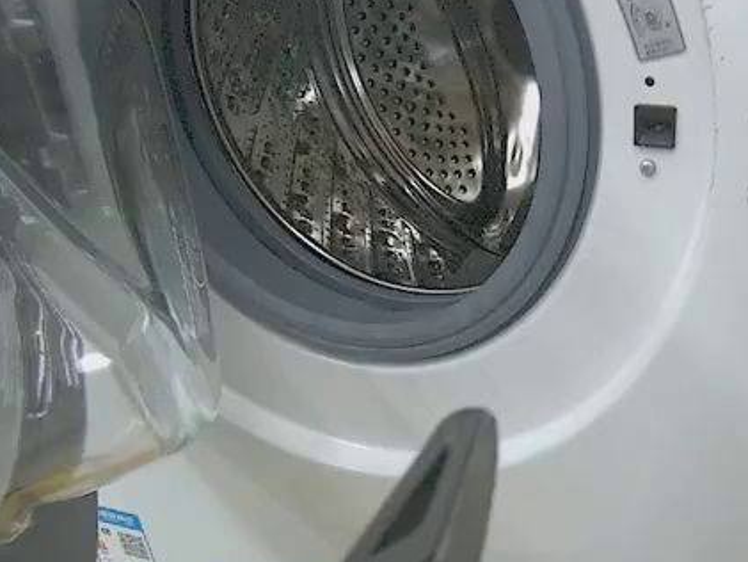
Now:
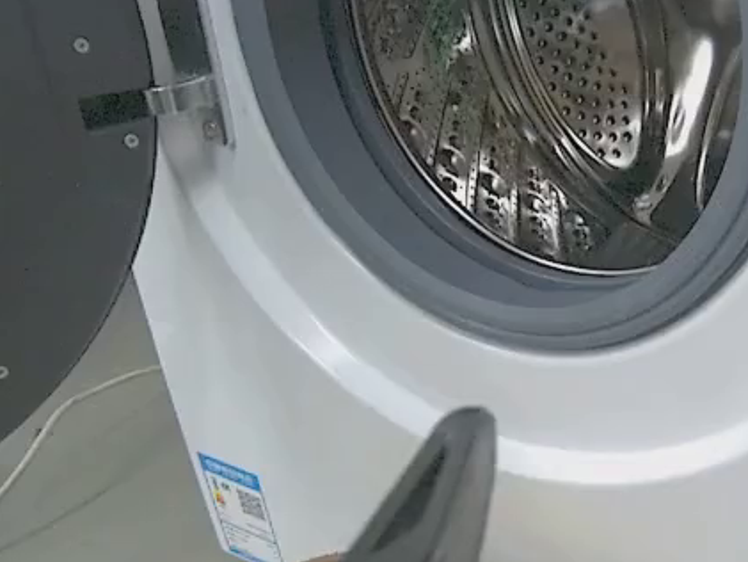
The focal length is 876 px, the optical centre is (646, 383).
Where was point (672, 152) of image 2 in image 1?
[514, 184]
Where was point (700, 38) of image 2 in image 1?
[527, 80]
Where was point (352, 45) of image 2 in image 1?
[201, 104]
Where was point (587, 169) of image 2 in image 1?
[436, 205]
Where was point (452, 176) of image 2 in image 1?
[307, 220]
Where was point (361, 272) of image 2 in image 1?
[226, 308]
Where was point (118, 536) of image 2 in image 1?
out of view
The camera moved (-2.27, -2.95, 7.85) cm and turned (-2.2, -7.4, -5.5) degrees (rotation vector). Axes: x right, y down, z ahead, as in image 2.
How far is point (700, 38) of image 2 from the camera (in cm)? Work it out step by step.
In image 1: (527, 80)
Lens distortion: small
Corrected for the turn = (527, 80) rotated by (2.2, 7.4, 5.5) degrees = (671, 39)
Shift in x = 671 - 700 = -29 px
Pixels from centre = 671 - 646 = 25 px
Depth = (focal length * move right - pixels from centre * move ahead) / shift = (876 * (-2.27) - 25 * 7.85) / (-29) = (-1988.52 - 196.25) / (-29) = -2184.77 / (-29) = 75.3 cm
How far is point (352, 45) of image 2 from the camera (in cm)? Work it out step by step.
In image 1: (201, 104)
Lens distortion: small
Corrected for the turn = (201, 104) rotated by (2.2, 7.4, 5.5) degrees = (359, 48)
Shift in x = 359 - 352 = 7 px, too small to triangulate
Depth by eye ~ 54.8 cm
